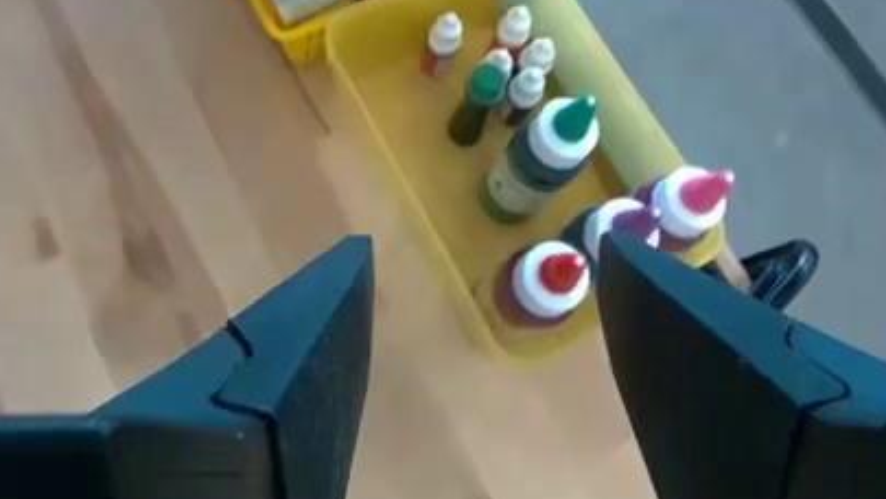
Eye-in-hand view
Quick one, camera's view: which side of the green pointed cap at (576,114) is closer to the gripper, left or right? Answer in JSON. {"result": "left"}
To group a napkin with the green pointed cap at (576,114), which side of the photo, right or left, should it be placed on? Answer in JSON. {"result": "right"}
